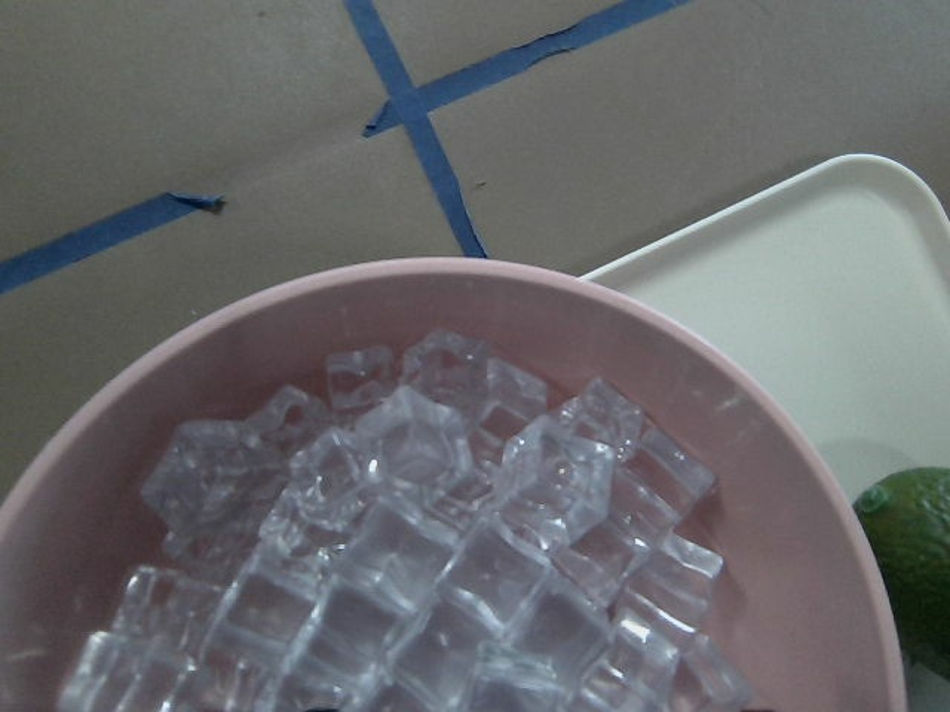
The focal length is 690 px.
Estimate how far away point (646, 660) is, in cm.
18.5
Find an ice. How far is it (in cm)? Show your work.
Pixel: (361, 377)
Edge pixels: (328, 386), (394, 374)
Apparent span = sqrt((394 - 328)**2 + (386 - 374)**2) = 67 px
Physical span ~ 1.8 cm
Depth = focal length * physical span / apparent span = 690 * 1.8 / 67 = 18.5 cm
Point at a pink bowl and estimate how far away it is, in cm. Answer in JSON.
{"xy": [803, 622], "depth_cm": 17.6}
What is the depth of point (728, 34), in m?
0.270
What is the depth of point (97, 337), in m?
0.234
